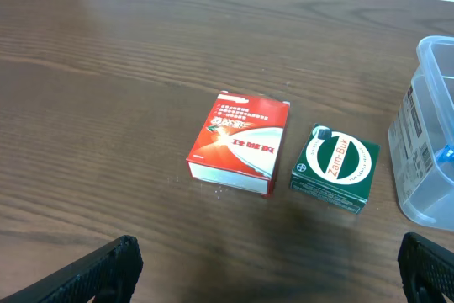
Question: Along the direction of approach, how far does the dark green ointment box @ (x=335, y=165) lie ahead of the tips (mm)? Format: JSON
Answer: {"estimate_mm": 128}

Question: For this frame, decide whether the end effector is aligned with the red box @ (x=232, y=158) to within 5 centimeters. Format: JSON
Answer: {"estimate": true}

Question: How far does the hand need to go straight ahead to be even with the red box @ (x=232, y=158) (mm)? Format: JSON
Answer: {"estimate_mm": 127}

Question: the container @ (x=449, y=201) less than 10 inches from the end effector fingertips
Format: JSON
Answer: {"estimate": true}

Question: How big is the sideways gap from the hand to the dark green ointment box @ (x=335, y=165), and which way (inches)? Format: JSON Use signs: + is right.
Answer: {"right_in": 2.4}

